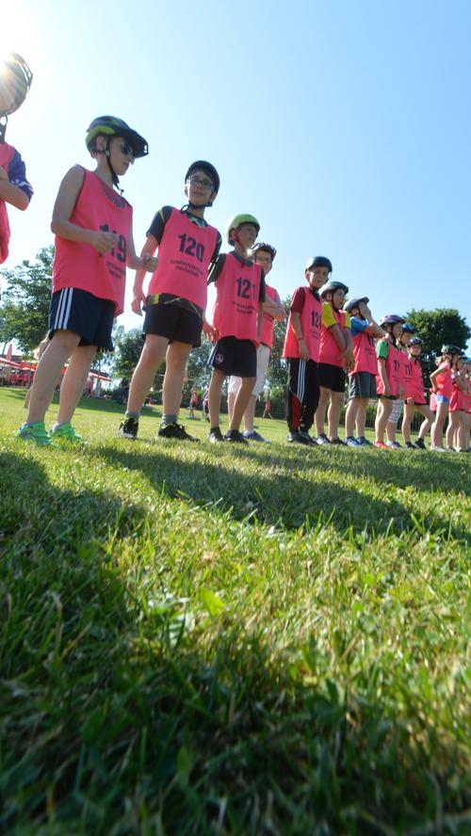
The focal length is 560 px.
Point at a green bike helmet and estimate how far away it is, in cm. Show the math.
Location: (115, 131)
Edges: (89, 125), (147, 144)
Size in pixels = √((147 − 89)² + (144 − 125)²) = 61 px
Actual size ≈ 27.7 cm
Depth = focal length × actual size / size in pixels = 560 × 27.7 / 61 = 254.3 cm
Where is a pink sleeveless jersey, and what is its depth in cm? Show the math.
Location: (85, 255)
Edges: (90, 293), (102, 180)
Size in pixels = √((102 − 90)² + (293 − 180)²) = 114 px
Actual size ≈ 50.1 cm
Depth = focal length × actual size / size in pixels = 560 × 50.1 / 114 = 246.1 cm
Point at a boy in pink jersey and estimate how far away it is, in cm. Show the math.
Location: (85, 274)
Edges: (48, 443), (119, 119)
Size in pixels = √((119 − 48)² + (443 − 119)²) = 332 px
Actual size ≈ 145.9 cm
Depth = focal length × actual size / size in pixels = 560 × 145.9 / 332 = 246.1 cm
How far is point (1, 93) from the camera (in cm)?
211.6
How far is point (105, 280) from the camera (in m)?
2.496
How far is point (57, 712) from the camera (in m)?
0.793
